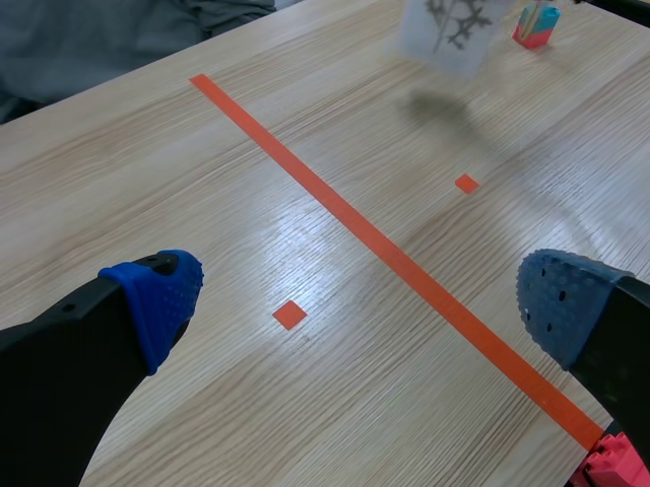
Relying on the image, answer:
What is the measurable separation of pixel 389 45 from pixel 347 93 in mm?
120

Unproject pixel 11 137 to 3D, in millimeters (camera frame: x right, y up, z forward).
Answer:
(-349, 127, 434)

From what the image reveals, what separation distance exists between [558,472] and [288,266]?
24.1 cm

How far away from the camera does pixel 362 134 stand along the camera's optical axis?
432 millimetres

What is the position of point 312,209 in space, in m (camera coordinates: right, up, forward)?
(-0.015, 0.040, 0.376)

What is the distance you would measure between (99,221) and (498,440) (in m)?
0.38

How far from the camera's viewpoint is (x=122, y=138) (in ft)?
1.42

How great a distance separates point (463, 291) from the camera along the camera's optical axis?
329 millimetres

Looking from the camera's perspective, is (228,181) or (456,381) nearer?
(456,381)

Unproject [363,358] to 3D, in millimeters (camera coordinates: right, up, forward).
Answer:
(26, -80, 298)

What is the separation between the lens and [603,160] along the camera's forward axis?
1.346 feet

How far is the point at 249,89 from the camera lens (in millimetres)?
476

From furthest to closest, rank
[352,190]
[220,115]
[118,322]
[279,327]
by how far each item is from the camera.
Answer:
[220,115]
[352,190]
[279,327]
[118,322]

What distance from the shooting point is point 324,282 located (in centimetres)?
33.4

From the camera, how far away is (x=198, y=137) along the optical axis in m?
0.43

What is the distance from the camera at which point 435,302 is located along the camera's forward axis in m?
0.32

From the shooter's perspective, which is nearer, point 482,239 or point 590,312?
point 590,312

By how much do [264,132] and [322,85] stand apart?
0.10m

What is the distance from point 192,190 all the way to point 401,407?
0.27 m

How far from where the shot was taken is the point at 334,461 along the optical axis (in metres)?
0.26

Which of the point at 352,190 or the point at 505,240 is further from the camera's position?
the point at 352,190

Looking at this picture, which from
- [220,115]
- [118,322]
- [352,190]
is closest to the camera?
[118,322]

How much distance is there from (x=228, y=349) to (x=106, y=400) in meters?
0.23
